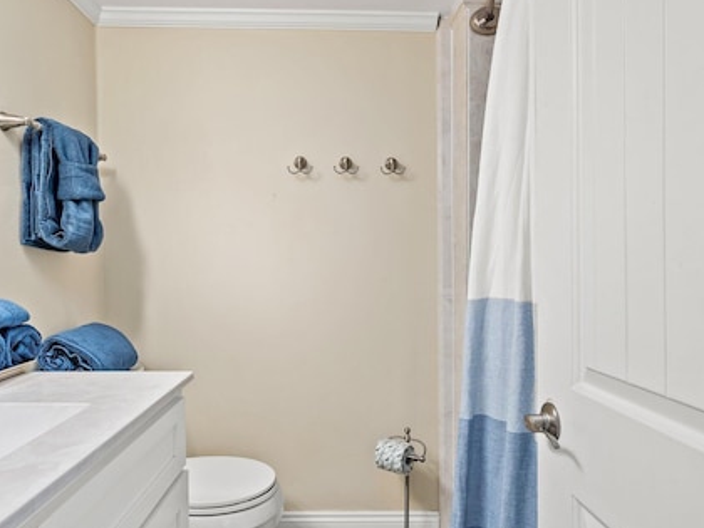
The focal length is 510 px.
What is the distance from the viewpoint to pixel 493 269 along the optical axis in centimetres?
136

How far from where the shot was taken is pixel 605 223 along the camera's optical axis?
0.73 metres

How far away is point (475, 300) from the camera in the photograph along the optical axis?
1.41 metres

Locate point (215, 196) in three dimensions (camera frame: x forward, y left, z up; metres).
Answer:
(2.08, 0.56, 0.28)

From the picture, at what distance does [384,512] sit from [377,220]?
120 centimetres

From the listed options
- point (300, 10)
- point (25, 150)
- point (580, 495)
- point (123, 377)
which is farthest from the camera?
point (300, 10)

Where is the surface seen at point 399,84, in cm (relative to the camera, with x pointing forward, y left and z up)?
(212, -20, 75)

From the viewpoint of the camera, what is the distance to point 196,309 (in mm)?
2083

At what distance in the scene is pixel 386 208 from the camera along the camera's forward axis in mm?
2131

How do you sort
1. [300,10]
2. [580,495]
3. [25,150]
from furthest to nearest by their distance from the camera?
[300,10] → [25,150] → [580,495]

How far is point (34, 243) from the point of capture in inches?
60.3

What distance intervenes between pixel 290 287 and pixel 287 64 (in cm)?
92

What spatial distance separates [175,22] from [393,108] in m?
0.96

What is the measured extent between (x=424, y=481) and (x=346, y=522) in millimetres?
361

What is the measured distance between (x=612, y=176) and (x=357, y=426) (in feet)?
5.48

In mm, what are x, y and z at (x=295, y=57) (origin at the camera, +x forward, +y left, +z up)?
(2095, 234, 853)

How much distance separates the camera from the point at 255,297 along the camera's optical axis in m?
2.10

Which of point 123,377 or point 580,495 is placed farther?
point 123,377

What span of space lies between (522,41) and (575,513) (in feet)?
3.42

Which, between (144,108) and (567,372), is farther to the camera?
(144,108)

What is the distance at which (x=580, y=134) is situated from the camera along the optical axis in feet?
2.58

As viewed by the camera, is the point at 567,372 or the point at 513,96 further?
the point at 513,96

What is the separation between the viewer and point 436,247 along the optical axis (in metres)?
2.15
